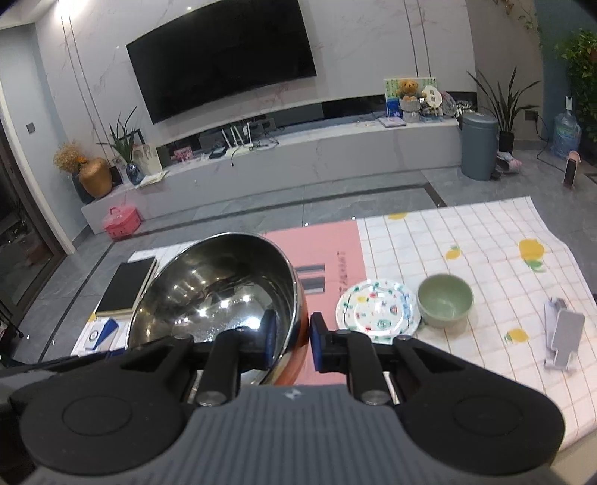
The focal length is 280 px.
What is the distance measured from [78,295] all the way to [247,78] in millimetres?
1800

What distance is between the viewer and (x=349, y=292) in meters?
0.49

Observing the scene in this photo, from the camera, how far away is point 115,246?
1841mm

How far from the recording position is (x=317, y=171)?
1.71 metres

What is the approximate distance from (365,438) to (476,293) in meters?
0.49

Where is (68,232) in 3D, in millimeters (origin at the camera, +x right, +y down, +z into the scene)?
(-2138, -194, 2005)

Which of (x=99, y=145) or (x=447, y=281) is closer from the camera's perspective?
(x=447, y=281)

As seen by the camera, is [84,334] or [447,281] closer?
[447,281]

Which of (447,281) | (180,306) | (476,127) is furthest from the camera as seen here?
(476,127)

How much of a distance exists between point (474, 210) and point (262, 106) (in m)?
1.55

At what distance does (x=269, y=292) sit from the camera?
16.9 centimetres

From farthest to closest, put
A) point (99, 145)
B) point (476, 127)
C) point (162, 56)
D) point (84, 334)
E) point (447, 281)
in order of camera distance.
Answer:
point (99, 145) → point (162, 56) → point (476, 127) → point (84, 334) → point (447, 281)

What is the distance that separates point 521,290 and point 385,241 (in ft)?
1.03

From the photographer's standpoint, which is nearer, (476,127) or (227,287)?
(227,287)

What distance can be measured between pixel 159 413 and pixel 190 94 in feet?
6.44

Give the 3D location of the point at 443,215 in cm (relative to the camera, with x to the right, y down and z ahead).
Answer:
(36.4, -9.1, 61.2)

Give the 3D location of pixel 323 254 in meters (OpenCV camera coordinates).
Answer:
(0.062, 0.004, 0.602)

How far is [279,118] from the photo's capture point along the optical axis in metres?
1.75

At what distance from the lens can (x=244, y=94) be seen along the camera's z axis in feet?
5.35

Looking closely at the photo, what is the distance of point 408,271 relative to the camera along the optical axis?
507 millimetres

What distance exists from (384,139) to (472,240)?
4.010 feet

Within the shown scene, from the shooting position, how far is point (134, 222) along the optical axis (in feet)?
6.28

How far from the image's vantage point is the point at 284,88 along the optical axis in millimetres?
1600
